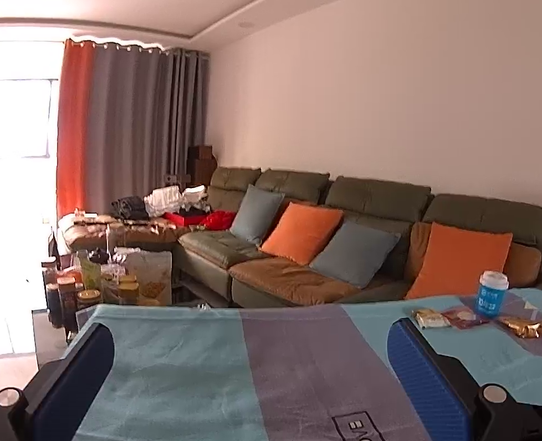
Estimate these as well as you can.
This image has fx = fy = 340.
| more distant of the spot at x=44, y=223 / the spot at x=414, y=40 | The spot at x=44, y=223. |
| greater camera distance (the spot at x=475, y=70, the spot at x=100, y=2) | The spot at x=100, y=2. |
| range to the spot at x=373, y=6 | 2.53 metres. |
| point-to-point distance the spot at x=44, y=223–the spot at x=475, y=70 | 5.00 metres. |
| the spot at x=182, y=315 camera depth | 0.50 metres. |
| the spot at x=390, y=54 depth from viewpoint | 2.45 metres. |
